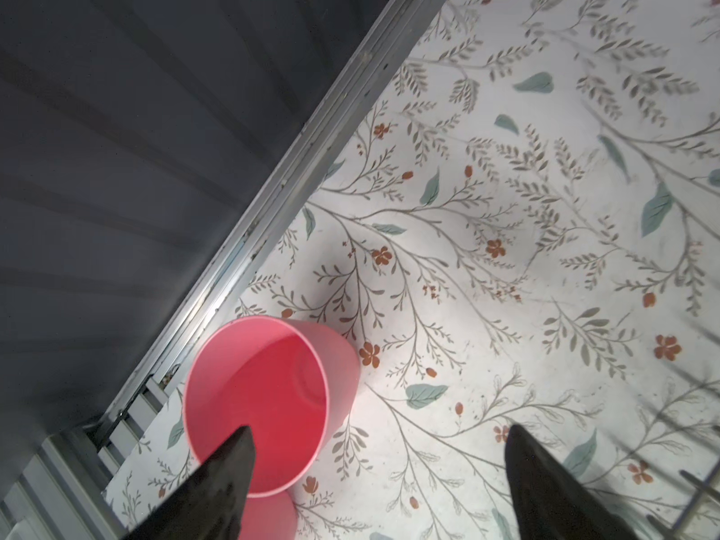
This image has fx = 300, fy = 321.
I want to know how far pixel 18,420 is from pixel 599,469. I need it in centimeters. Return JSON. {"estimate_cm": 46.0}
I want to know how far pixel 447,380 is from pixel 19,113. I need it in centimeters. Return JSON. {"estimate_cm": 29.9}
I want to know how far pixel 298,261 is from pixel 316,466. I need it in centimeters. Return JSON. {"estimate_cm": 15.7}
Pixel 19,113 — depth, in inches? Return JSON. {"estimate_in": 6.8}
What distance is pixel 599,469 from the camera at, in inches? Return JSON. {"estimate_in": 7.6}
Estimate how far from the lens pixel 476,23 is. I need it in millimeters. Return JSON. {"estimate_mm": 263}
